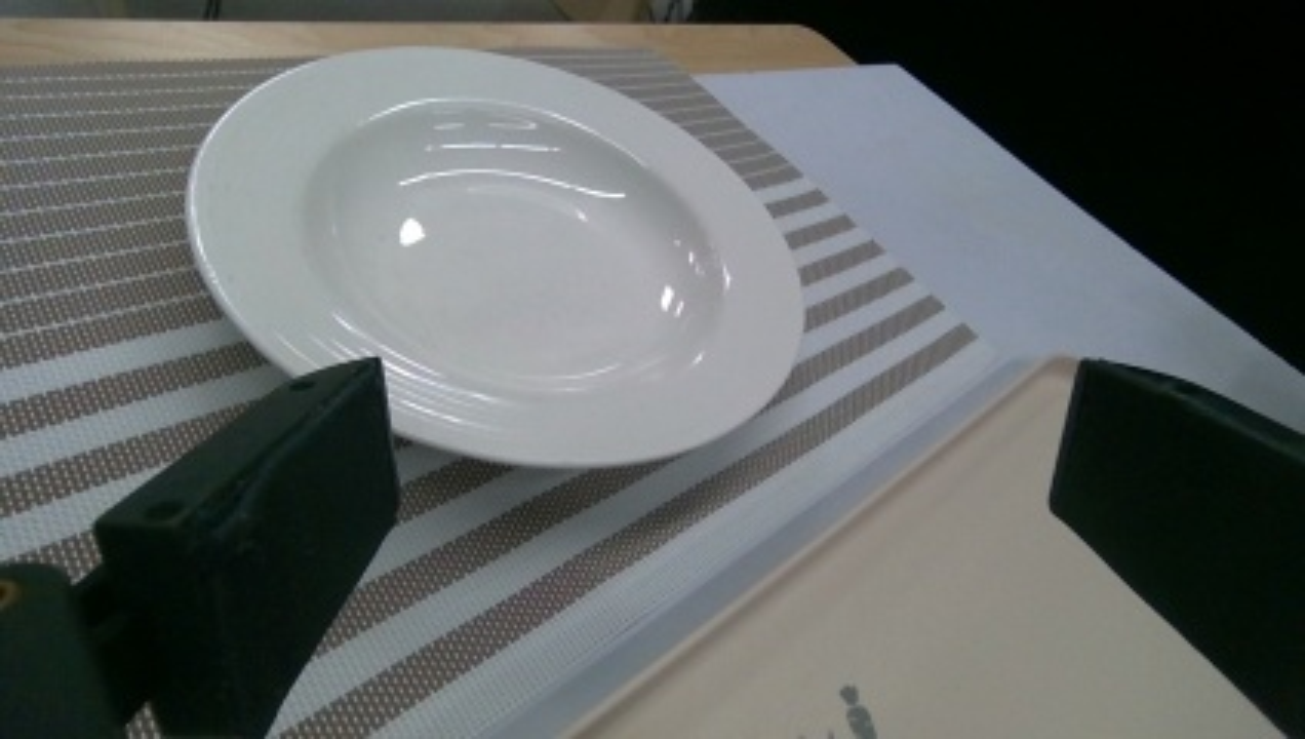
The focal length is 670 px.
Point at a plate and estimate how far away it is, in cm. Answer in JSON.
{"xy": [463, 223], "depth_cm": 26.8}
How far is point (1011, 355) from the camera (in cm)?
35.6
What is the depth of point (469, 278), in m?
0.25
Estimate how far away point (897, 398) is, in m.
0.30
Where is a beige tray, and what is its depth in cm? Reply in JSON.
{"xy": [949, 608], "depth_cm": 23.3}
